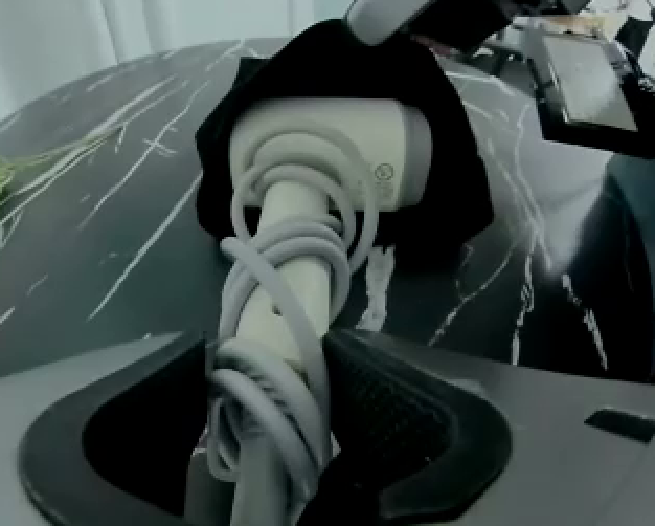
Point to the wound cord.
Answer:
[281, 365]

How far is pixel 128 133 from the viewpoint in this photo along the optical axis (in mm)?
274

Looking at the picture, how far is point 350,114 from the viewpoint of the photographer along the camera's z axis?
0.475 feet

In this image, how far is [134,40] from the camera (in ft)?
1.831

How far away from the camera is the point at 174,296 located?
0.547 feet

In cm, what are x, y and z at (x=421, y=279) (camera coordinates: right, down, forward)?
(5.4, 1.0, 18.7)

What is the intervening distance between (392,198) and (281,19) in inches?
46.21

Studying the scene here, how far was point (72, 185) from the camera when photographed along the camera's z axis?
215 millimetres

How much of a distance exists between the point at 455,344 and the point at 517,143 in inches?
9.34

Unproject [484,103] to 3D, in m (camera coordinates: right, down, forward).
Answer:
(0.200, -0.181, 0.349)

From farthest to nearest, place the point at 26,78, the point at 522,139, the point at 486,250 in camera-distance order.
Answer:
the point at 26,78, the point at 522,139, the point at 486,250

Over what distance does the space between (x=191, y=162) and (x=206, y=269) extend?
0.393 feet

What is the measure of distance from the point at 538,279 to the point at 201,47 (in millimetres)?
664

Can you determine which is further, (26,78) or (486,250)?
(26,78)

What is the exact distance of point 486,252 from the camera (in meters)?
0.203

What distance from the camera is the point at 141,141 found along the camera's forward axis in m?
0.264

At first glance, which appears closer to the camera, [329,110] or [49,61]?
[329,110]

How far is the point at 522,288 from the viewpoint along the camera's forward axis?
0.186 meters
